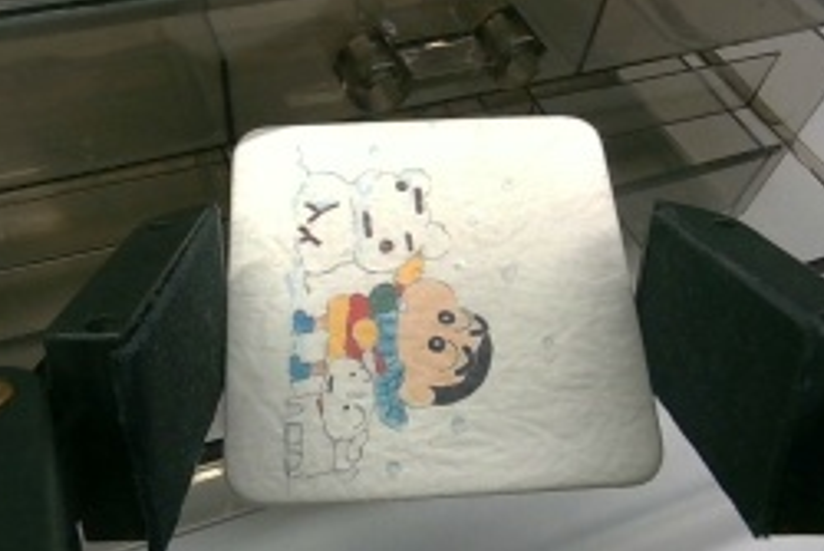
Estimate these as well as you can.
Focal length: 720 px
(1) The cartoon card located at (436, 377) — how wide is it in reality?
A. 56 mm B. 27 mm C. 116 mm D. 240 mm
Solution: A
(2) From this vantage point, how far off is the cartoon card located at (436, 377)?
A. 46 mm B. 93 mm
Solution: B
